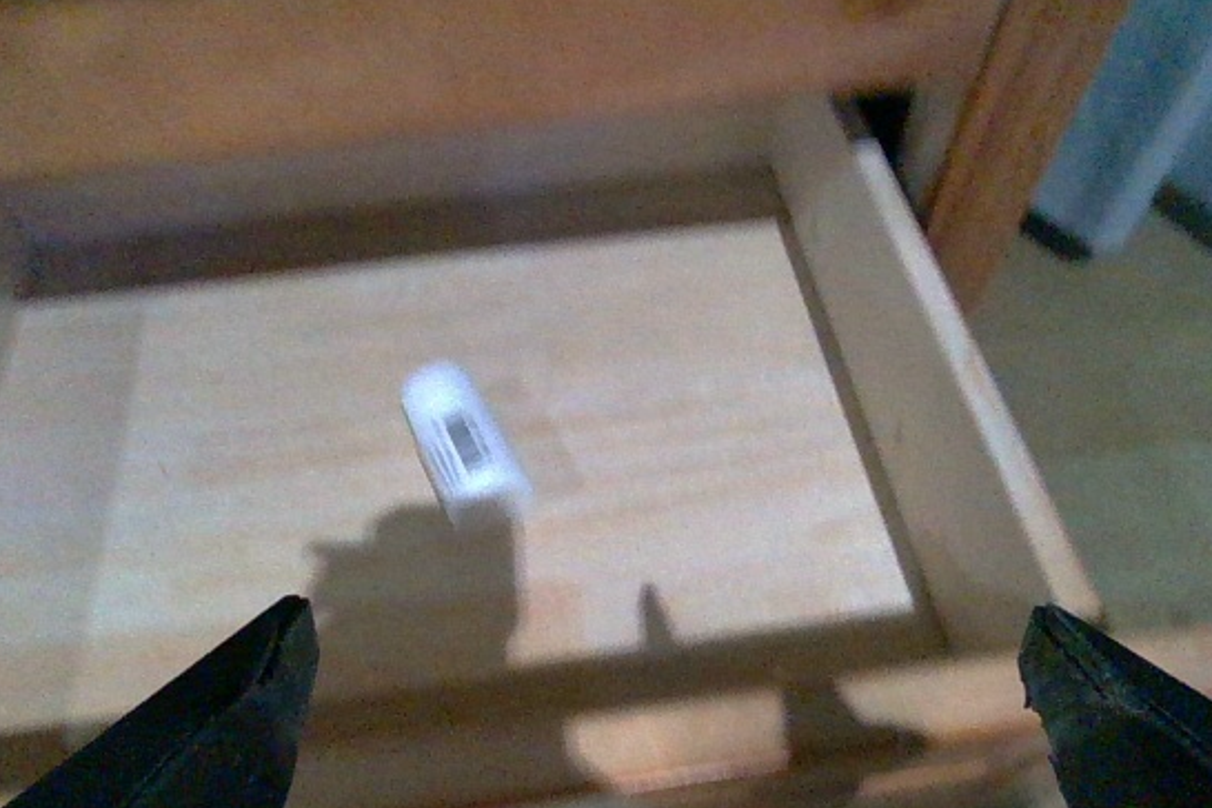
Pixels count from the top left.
Q1. Estimate depth: the white socket block at 469,460.
a: 42.8 inches
b: 22.3 inches
c: 81.8 inches
d: 11.7 inches
A1. d

Q2. Whats the length of the white socket block at 469,460
a: 0.7 inches
b: 1.3 inches
c: 4.5 inches
d: 2.4 inches
A2. d

Q3. Give your best guess for how wide the white socket block at 469,460 is.
a: 0.6 inches
b: 2.3 inches
c: 1.2 inches
A3. c

